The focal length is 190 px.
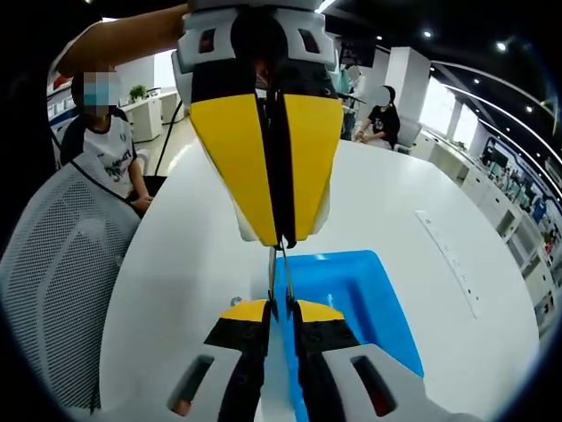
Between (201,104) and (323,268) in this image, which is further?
(323,268)

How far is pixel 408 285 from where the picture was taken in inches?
8.66

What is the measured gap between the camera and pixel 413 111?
2914 mm

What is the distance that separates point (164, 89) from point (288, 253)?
4840 millimetres

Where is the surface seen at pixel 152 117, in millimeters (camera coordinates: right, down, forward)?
(-2156, -1585, 2335)

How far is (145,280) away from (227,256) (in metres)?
0.12

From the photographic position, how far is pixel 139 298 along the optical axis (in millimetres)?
161

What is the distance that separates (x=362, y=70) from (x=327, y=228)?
4331mm

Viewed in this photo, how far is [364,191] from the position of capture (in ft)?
1.33

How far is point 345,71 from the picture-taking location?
1.35 meters

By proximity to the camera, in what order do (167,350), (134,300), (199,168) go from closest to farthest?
(167,350) < (134,300) < (199,168)

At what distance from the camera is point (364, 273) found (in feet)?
0.67

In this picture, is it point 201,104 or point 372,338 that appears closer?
point 201,104

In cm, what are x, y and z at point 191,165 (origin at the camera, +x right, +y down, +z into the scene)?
(-21.5, -11.0, 41.0)

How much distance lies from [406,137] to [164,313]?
2.46 m

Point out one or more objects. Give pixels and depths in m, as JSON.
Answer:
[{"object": "container", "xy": [354, 293], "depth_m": 0.205}]

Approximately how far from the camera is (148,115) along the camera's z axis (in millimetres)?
2206

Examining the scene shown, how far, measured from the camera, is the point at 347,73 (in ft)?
4.46
